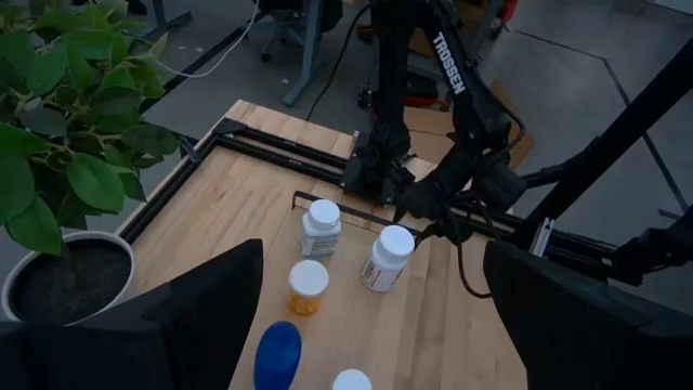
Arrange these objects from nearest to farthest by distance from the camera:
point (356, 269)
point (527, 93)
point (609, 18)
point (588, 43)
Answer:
point (356, 269) < point (527, 93) < point (588, 43) < point (609, 18)

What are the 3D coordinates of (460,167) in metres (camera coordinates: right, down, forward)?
(0.179, -0.049, 0.560)

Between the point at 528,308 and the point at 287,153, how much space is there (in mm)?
791

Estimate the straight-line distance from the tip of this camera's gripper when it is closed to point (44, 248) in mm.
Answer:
232

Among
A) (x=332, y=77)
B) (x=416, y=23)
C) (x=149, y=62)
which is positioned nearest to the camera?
(x=149, y=62)

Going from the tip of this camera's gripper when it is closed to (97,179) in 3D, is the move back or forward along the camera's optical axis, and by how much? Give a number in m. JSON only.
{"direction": "forward", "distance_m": 0.116}

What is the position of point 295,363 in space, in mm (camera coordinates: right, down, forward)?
(-49, 151, 319)

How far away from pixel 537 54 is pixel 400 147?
3888 mm

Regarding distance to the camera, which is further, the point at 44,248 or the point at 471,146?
the point at 471,146

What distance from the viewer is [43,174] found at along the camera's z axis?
0.227 metres

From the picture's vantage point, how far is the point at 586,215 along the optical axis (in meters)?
2.228

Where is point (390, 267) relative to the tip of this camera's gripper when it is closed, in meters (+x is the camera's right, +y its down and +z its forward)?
(0.042, 0.067, 0.328)

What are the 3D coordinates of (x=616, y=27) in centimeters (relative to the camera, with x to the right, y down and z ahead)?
(357.3, -227.4, 462.2)

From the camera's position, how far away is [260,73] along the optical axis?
2.743 meters

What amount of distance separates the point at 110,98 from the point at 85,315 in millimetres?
308

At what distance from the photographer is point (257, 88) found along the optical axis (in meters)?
2.602

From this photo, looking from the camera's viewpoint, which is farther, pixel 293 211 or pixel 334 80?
pixel 334 80

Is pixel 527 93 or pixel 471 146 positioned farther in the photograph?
pixel 527 93

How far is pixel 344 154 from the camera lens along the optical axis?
879 mm

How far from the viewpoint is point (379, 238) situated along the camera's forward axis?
43.3 centimetres

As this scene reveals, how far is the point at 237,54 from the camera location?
9.364 ft

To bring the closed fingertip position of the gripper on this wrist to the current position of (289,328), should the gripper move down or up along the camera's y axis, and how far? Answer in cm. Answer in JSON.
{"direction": "down", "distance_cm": 10.6}

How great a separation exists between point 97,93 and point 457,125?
0.448m

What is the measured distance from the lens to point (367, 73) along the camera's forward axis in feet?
10.130

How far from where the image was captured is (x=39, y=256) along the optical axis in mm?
436

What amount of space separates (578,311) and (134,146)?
0.293 metres

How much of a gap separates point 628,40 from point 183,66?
202.10 inches
